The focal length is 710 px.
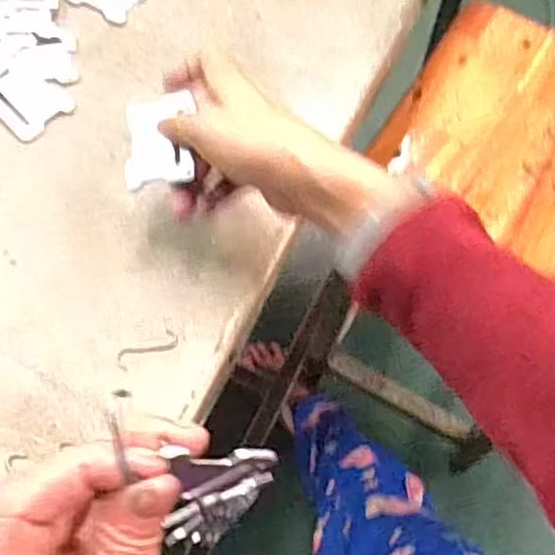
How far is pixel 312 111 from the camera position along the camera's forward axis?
1.631 feet

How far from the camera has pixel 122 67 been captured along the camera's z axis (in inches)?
20.05

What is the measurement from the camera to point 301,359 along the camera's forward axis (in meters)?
1.096

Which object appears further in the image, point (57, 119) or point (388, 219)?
point (57, 119)

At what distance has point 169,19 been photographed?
1.723 ft

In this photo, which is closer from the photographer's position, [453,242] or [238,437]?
[453,242]

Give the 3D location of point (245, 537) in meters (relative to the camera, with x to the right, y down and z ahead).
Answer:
(-0.048, 0.386, 1.057)

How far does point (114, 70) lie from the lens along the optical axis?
1.669 ft

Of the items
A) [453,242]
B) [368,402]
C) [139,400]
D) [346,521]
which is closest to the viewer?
[453,242]

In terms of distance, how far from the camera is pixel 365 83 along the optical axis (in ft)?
1.661

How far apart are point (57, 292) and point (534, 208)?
16.96 inches

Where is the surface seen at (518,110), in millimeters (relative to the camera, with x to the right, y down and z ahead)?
(233, -162, 686)

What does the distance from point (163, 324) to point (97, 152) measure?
13.2cm

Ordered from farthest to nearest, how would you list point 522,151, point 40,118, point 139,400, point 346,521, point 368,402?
point 368,402 > point 346,521 > point 522,151 > point 40,118 > point 139,400

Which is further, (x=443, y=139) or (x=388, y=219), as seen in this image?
(x=443, y=139)

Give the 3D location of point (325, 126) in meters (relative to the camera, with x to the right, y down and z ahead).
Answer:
(0.033, -0.104, 0.491)

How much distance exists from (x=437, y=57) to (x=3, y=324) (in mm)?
500

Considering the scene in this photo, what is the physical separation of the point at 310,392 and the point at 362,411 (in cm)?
8.4

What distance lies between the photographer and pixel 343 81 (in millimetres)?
506

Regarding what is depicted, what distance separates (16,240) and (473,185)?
0.410m

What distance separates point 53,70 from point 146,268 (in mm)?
167

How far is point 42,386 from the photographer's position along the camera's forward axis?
42.4cm

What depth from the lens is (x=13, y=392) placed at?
1.388 feet
